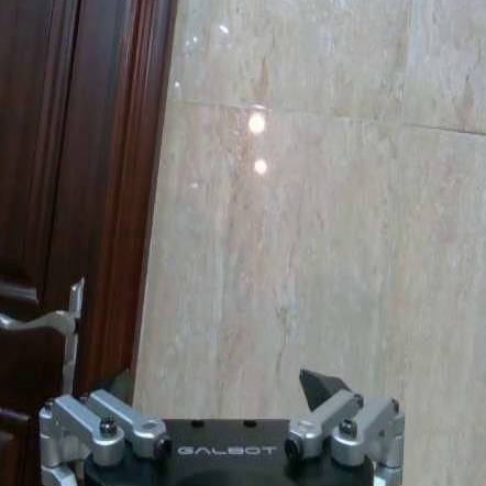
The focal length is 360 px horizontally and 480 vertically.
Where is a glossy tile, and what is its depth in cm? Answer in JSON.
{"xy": [315, 52], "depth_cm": 37.2}
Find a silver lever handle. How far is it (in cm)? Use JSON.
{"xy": [63, 321], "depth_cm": 46.8}
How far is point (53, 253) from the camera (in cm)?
51.9
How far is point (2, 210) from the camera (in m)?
0.537
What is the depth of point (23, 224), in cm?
53.0
